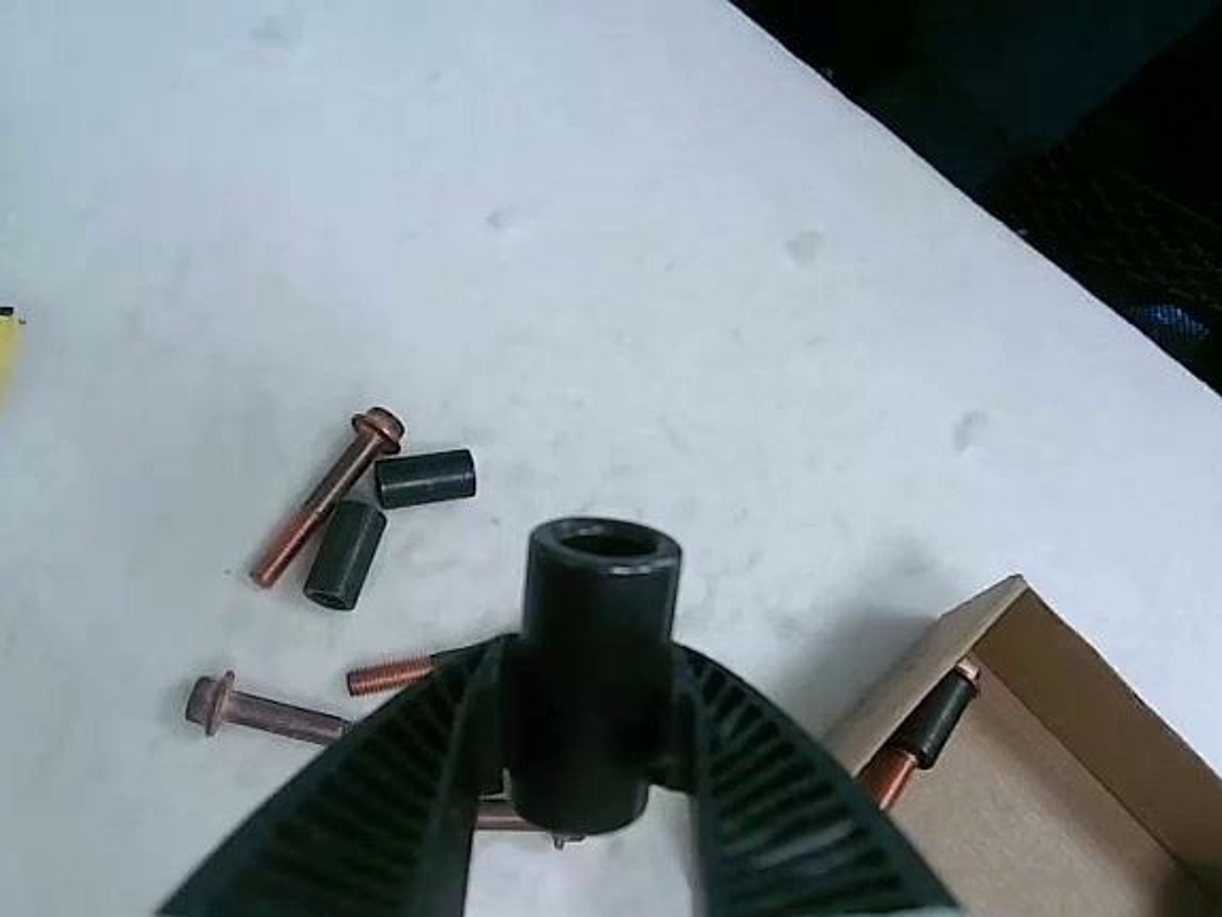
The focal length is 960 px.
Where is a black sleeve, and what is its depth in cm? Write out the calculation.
Location: (602, 608)
Edges: (573, 837), (607, 519)
Size in pixels = √((607 − 573)² + (837 − 519)²) = 320 px
Real size ≈ 4.3 cm
Depth = focal length × real size ÷ size in pixels = 960 × 4.3 ÷ 320 = 12.9 cm
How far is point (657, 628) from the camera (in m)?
0.125
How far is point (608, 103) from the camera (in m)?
0.453
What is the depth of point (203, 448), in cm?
34.0
